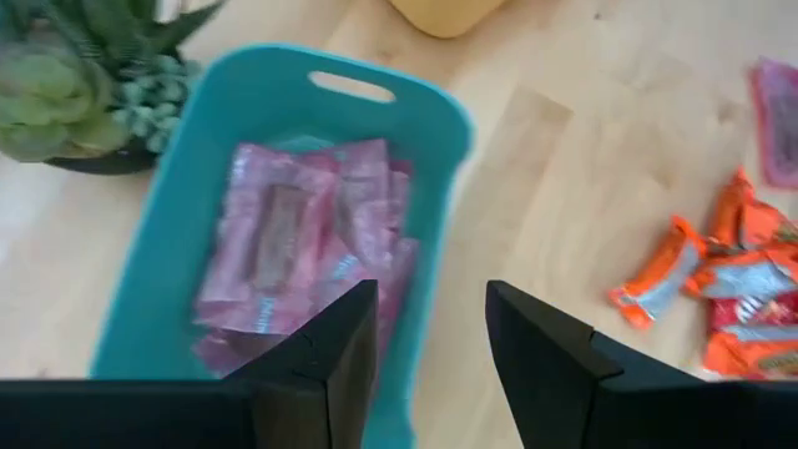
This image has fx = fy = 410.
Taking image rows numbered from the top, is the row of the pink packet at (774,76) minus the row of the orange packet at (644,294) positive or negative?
negative
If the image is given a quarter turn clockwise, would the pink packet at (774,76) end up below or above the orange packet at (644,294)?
below
